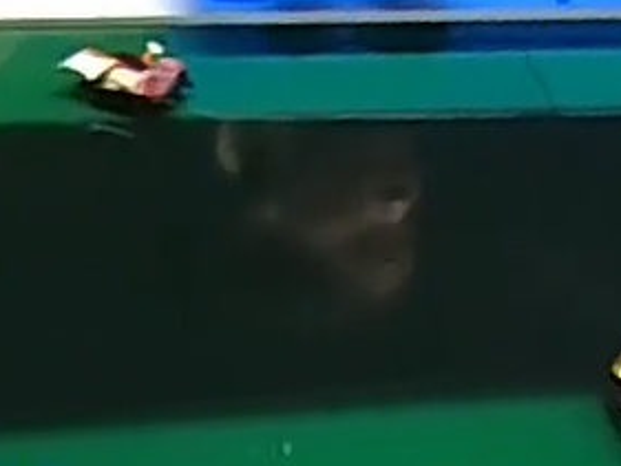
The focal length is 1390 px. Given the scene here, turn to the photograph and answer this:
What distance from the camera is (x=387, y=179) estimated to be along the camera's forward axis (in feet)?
4.039

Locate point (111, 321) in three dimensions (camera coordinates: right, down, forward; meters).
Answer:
(-0.187, 0.083, 1.320)

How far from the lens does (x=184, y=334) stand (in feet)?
4.354

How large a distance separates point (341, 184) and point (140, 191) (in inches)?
7.92

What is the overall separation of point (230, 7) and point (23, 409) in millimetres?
672

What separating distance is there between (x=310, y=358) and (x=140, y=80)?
2.354 ft

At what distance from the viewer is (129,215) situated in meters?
1.314

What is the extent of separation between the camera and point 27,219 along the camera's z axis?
1302mm

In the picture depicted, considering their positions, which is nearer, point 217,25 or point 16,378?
point 217,25

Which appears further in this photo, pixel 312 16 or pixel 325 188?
pixel 325 188

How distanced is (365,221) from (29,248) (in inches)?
13.72

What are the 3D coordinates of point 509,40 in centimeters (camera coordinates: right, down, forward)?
(11.3, -11.0, 78.7)

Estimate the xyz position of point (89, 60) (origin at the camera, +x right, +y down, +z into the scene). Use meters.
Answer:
(-0.103, -0.081, 0.658)

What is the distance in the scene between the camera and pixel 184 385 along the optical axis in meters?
1.326

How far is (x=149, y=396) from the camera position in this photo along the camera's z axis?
4.337 feet

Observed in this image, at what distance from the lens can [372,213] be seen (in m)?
1.149

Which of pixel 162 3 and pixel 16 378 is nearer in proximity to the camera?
pixel 162 3

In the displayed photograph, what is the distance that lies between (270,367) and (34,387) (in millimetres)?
222

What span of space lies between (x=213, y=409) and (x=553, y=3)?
682 millimetres

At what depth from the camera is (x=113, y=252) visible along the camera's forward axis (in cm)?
132.2

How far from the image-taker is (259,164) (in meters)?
1.249
